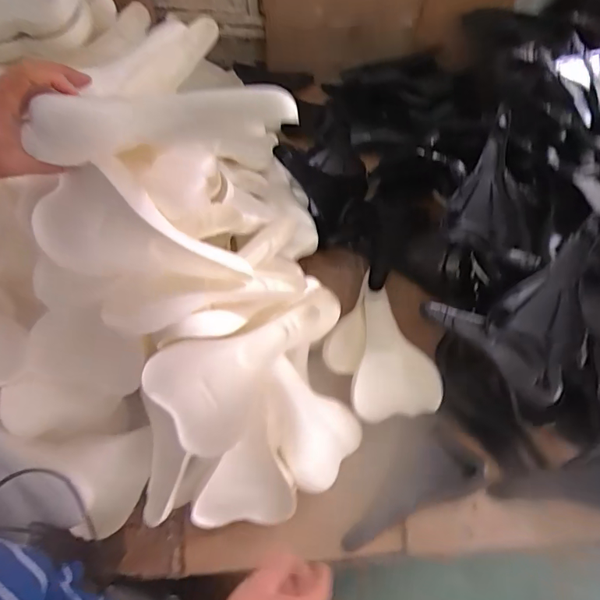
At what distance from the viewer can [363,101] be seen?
1183mm

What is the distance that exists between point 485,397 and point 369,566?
2.827 feet

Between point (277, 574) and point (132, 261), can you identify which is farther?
point (132, 261)

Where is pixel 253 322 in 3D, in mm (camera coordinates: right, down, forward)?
(-65, 31, 633)

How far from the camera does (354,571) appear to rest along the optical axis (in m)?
1.35

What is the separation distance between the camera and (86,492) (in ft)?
2.13

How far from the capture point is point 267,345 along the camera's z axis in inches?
25.72

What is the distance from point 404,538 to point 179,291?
1.720ft

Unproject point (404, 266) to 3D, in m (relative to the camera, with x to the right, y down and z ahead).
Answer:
(0.220, -0.071, 0.945)

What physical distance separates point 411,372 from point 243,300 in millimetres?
354

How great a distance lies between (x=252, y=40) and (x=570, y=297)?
104.7cm

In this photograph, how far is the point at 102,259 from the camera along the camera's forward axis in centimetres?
54.8

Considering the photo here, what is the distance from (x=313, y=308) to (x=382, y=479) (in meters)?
0.32

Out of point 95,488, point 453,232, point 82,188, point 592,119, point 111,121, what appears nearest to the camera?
point 111,121

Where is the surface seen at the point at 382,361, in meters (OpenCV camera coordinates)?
(0.150, 0.112, 0.812)

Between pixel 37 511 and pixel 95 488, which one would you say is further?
pixel 95 488

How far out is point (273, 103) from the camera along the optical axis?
43.3 cm

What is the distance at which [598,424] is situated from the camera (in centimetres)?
74.1

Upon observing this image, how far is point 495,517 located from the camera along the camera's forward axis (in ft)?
2.50

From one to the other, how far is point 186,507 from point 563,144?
93.5 centimetres

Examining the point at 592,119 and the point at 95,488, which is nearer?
the point at 95,488

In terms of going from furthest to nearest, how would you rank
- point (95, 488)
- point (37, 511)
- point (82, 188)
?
point (95, 488) > point (37, 511) > point (82, 188)

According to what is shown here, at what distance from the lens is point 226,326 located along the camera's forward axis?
1.950 ft
